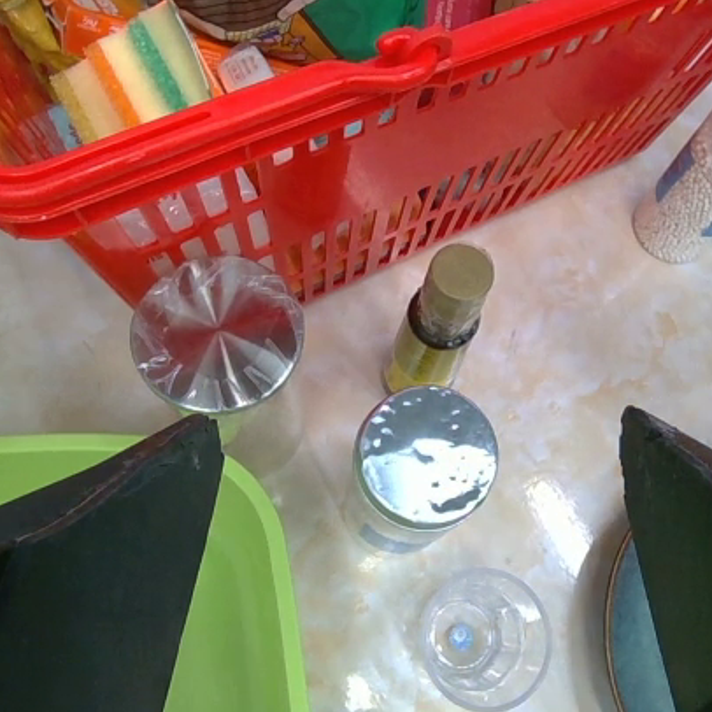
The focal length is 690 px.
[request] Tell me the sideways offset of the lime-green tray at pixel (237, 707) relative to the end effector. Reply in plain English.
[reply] The side offset from the fingertips to the lime-green tray works out to 9.2 cm to the left.
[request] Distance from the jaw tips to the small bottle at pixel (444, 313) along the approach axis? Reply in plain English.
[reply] The axial distance from the jaws to the small bottle at pixel (444, 313) is 12.9 cm.
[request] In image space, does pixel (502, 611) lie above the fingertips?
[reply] No.
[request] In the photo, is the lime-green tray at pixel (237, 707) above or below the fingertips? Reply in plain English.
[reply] The lime-green tray at pixel (237, 707) appears below the fingertips in the photo.
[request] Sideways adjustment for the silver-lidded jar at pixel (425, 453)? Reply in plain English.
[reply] The left/right gap between the gripper fingers and the silver-lidded jar at pixel (425, 453) measures 0.4 cm to the right.
